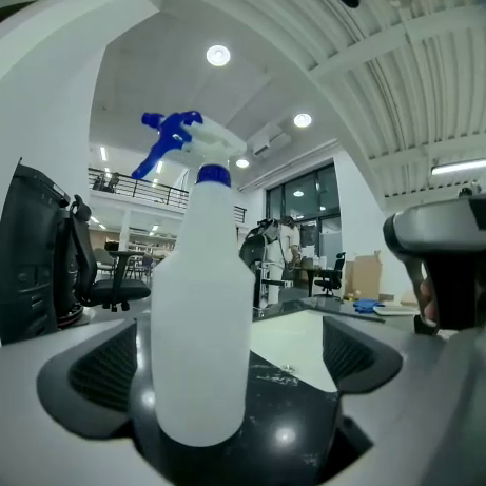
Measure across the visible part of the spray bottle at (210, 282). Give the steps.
True size: about 7.2 cm
Endpoints: (153, 279), (253, 285)
Size in pixels = sqrt((253 - 153)^2 + (285 - 279)^2) = 100 px
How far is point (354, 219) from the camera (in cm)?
367.5
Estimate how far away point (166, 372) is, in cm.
8.7
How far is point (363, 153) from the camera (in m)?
1.64
